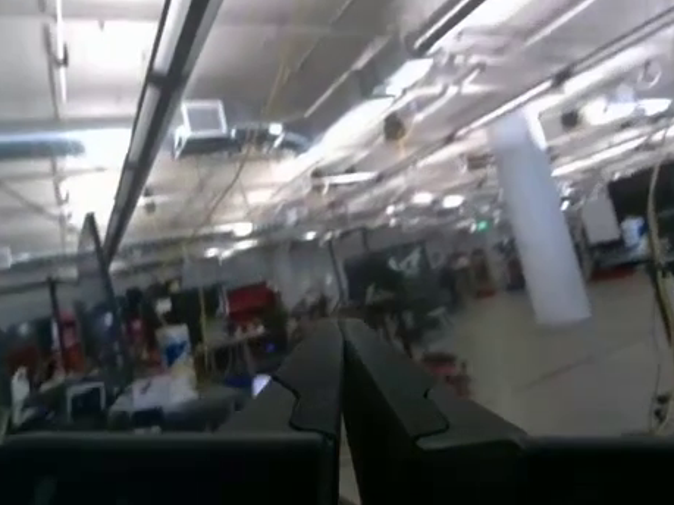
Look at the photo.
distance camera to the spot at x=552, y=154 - 472 centimetres
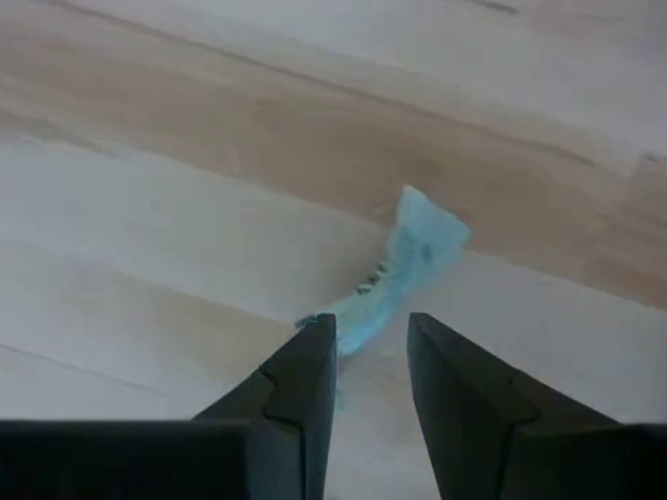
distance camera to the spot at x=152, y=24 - 13 centimetres
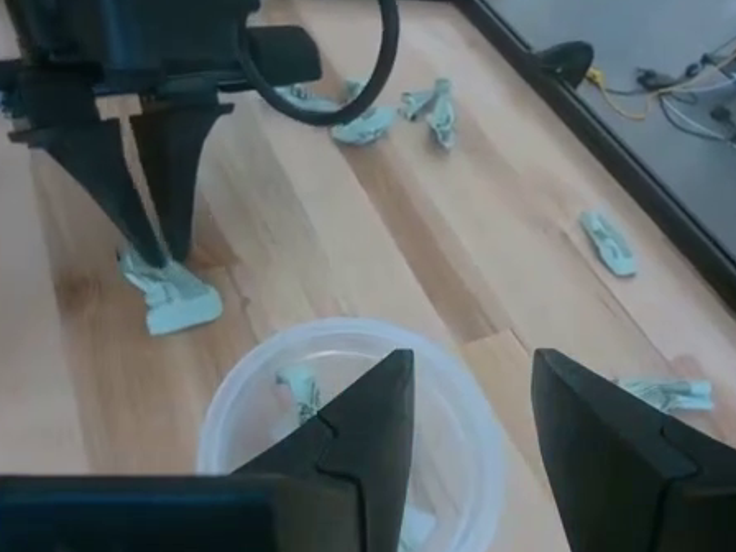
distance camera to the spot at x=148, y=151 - 26 centimetres
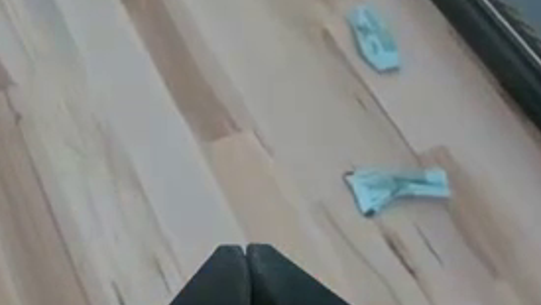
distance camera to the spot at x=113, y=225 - 36 centimetres
